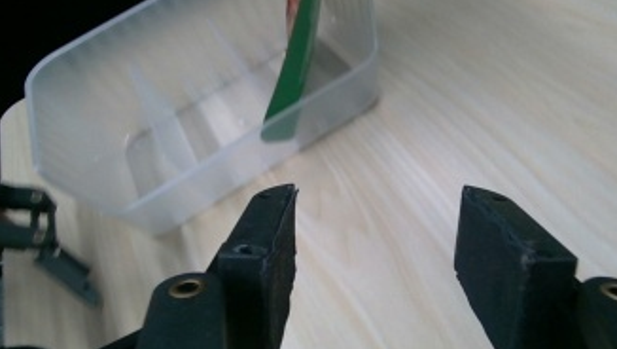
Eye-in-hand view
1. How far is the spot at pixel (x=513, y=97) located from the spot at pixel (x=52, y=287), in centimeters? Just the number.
37.6
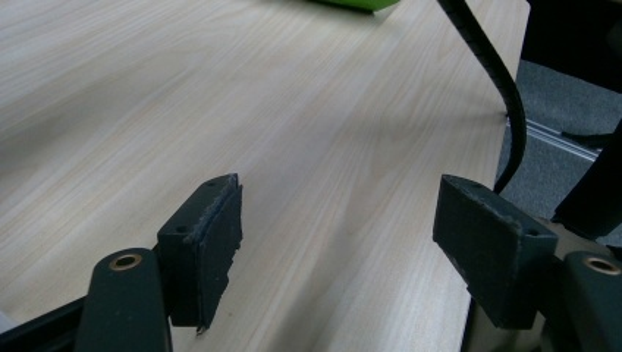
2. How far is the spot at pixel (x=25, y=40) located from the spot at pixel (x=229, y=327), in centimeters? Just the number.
26.2
